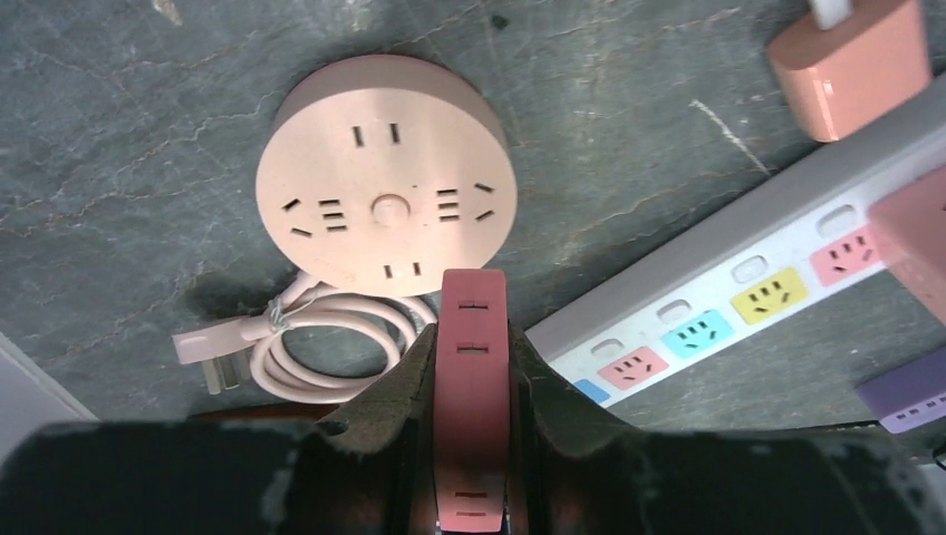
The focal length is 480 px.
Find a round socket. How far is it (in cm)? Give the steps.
Position in the image: (385, 178)
Edges: (257, 175), (513, 175)
Size in the image = 513 - 257 = 256 px
Real size ~ 9.4 cm
Depth = focal length * real size / size in the image = 480 * 9.4 / 256 = 17.6 cm
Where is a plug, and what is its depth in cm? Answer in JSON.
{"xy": [852, 64], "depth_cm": 17.1}
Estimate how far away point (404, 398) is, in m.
0.09
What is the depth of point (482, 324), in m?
0.12
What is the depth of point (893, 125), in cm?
20.8
